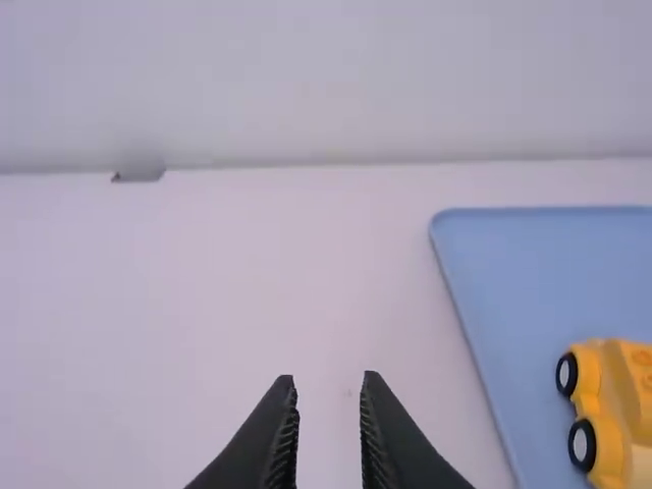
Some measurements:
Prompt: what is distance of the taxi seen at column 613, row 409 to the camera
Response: 21.8 cm.

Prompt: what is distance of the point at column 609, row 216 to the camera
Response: 42.0 cm.

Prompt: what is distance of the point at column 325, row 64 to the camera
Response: 48.9 cm.

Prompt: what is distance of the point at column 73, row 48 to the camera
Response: 47.2 cm.

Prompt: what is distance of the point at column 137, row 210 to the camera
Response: 44.4 cm.

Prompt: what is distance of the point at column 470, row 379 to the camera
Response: 27.5 cm.

